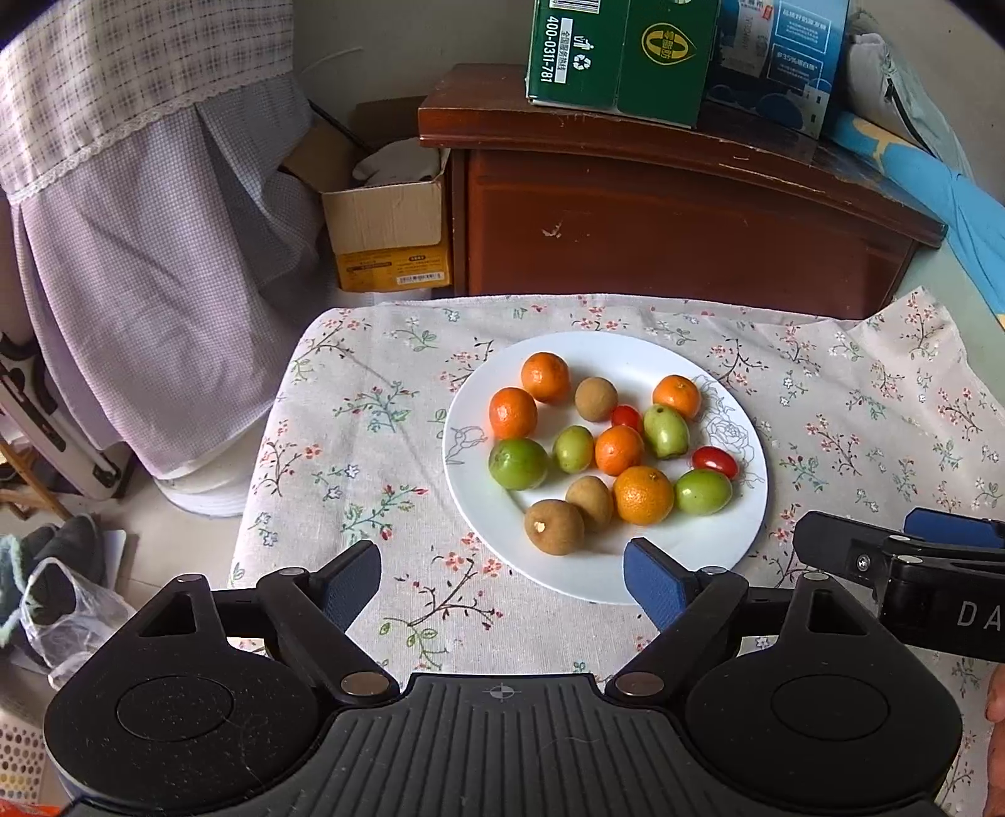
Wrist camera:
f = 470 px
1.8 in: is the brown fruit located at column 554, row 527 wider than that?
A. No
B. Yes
A. No
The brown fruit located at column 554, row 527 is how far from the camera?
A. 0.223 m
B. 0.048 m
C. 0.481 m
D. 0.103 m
A. 0.223 m
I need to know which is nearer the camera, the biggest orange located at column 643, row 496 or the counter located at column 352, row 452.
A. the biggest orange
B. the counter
A. the biggest orange
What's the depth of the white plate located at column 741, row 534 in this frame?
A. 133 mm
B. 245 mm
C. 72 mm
B. 245 mm
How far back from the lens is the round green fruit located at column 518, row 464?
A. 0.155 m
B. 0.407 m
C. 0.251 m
C. 0.251 m
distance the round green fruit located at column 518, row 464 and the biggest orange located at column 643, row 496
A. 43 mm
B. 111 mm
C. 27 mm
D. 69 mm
D. 69 mm
